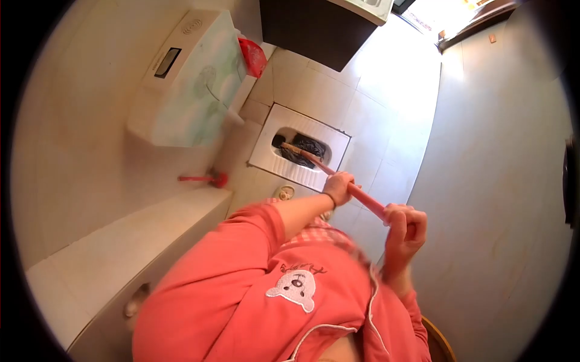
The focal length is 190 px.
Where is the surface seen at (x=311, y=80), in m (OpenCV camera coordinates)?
(0.130, -0.760, 1.245)

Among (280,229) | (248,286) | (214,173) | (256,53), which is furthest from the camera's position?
(214,173)

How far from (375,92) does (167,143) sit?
4.855 ft

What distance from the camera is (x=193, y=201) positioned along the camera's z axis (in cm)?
71.6

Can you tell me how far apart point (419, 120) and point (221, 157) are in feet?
5.53

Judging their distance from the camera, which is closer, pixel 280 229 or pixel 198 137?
pixel 280 229

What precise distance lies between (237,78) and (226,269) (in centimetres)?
65.9

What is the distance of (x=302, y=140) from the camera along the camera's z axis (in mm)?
1339

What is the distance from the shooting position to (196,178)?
905 millimetres

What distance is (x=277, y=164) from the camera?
4.223 ft

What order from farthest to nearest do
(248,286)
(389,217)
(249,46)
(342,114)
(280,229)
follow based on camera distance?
(342,114) > (249,46) > (280,229) > (389,217) > (248,286)

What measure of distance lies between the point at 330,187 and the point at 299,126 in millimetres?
887

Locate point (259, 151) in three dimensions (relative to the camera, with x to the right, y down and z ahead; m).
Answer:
(-0.235, -0.215, 1.262)

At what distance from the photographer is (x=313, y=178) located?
1.32 meters

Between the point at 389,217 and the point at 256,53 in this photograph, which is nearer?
the point at 389,217

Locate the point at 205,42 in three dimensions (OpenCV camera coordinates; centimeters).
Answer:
(-20.2, -31.7, 29.9)

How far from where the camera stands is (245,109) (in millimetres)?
1213

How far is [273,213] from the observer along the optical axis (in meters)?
0.32

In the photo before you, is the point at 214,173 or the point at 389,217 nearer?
the point at 389,217

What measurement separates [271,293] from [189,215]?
1.990 feet

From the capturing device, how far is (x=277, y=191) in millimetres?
1294

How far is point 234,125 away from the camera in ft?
3.80

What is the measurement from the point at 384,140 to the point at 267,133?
89.2 cm
